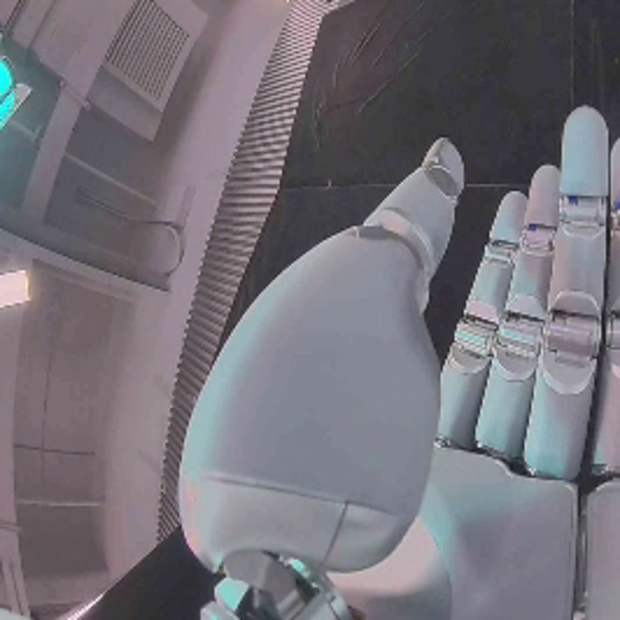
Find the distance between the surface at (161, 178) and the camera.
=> 1.64 m.
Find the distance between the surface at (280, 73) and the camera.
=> 1.36 m.
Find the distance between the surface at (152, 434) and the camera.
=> 1.47 m.
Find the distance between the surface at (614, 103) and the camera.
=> 0.38 m.
